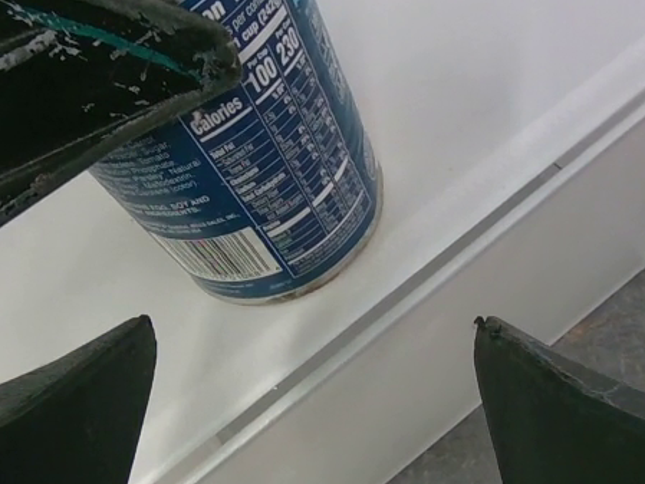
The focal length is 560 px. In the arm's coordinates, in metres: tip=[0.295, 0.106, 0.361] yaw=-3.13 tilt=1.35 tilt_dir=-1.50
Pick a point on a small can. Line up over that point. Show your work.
Small can: at (256, 190)
Spot straight below the gripper: (438, 475)
Gap right in the image ≈ -0.009 m
Gap up in the image ≈ 0.034 m
Image right, in the arm's axes = (cos(yaw), sin(yaw)) = (cos(-3.13), sin(-3.13)) = (-1.000, -0.012)
Image up, in the arm's axes = (-sin(yaw), cos(yaw)) = (0.012, -1.000)
Move = gap right × image right + gap up × image up = -0.009 × (-1.000, -0.012) + 0.034 × (0.012, -1.000) = (0.009, -0.034) m
New position = tip + move = (0.295, 0.106) + (0.009, -0.034) = (0.304, 0.072) m
Length of the move = √(0.009² + (-0.034)²) = 0.035 m
Already lined up (within 0.02 m)? 0.035 ≥ 0.02, so no
